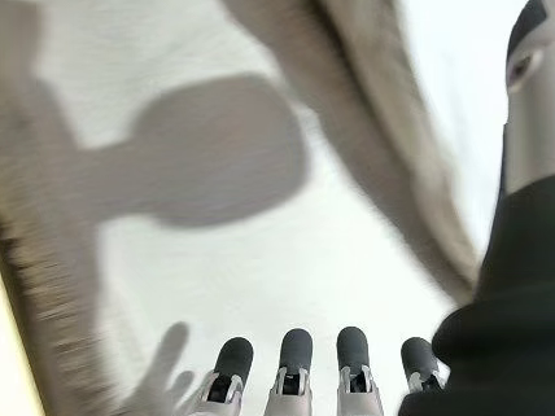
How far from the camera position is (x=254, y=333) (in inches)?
11.35

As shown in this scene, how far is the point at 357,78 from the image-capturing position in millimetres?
365

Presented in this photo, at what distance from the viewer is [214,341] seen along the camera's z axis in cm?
28.6

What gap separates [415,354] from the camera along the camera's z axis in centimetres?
11.3

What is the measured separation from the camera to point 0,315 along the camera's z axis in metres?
0.331
